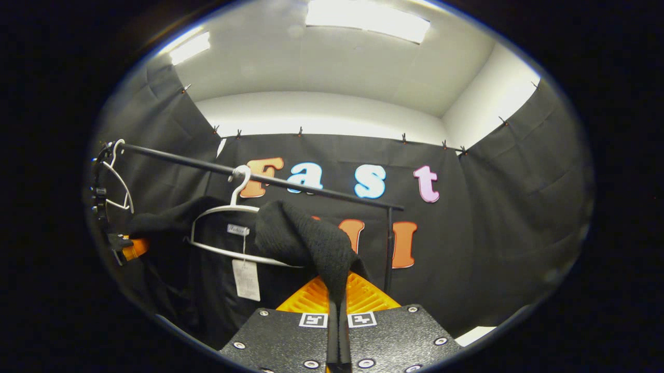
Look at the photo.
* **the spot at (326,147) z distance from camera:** 1.13 m
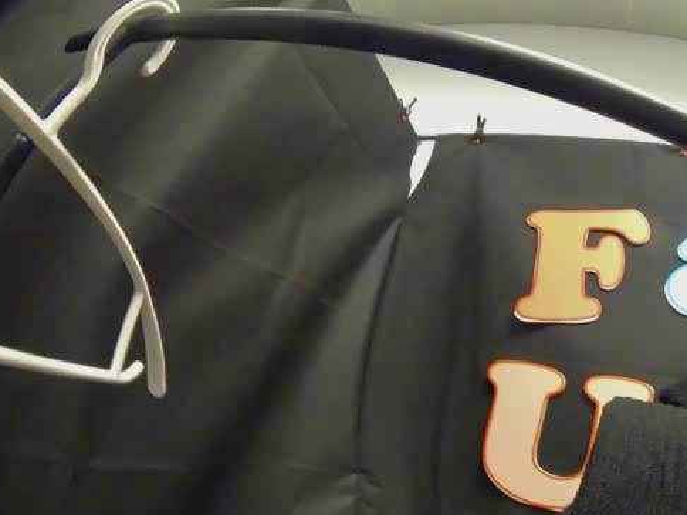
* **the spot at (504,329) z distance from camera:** 0.84 m
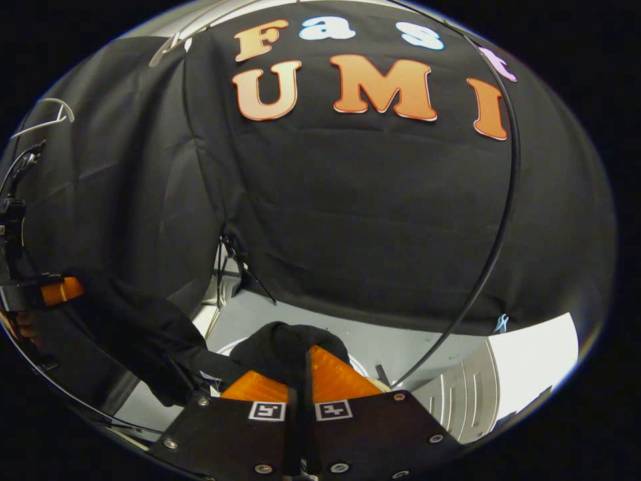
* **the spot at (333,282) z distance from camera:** 0.92 m
